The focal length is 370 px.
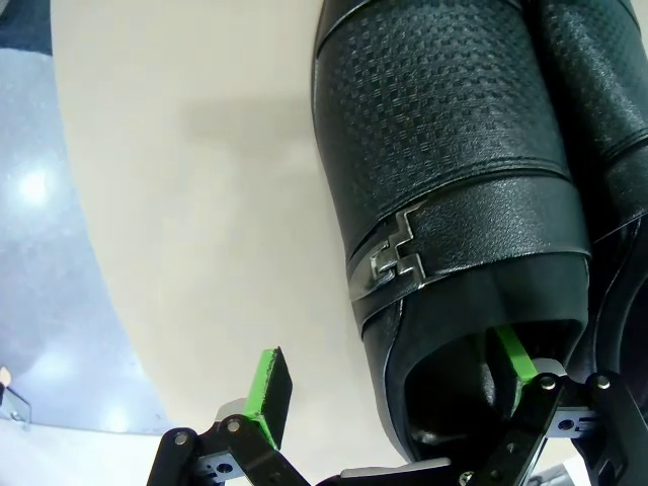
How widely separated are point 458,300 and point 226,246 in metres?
0.123

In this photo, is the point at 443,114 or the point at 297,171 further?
the point at 297,171

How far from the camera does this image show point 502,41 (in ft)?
0.320

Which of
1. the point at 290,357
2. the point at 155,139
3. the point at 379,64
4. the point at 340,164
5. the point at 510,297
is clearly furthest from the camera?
the point at 290,357

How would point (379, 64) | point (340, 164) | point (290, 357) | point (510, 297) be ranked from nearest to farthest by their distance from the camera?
point (510, 297), point (379, 64), point (340, 164), point (290, 357)

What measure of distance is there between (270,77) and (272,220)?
6.7cm

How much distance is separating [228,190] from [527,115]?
0.430ft

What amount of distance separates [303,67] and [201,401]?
20.3 centimetres

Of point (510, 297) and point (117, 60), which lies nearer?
point (510, 297)

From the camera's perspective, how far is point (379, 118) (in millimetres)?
109

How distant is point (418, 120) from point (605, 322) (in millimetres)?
105

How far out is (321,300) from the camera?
192 millimetres

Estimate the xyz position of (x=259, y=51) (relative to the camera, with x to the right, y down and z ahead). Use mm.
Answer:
(-30, -89, 147)

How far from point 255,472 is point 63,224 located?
1.371 meters

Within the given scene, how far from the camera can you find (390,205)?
0.109 metres

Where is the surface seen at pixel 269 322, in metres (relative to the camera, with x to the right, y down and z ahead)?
(-0.030, 0.040, 0.195)

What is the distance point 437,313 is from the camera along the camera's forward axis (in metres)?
0.094

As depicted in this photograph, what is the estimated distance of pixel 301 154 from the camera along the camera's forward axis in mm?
165

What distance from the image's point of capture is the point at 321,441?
0.759 feet

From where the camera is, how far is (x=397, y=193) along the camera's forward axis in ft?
0.350

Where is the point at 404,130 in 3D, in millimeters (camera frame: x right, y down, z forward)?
(23, -35, 104)

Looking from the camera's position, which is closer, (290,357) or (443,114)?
(443,114)

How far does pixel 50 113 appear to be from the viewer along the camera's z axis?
36.80 inches
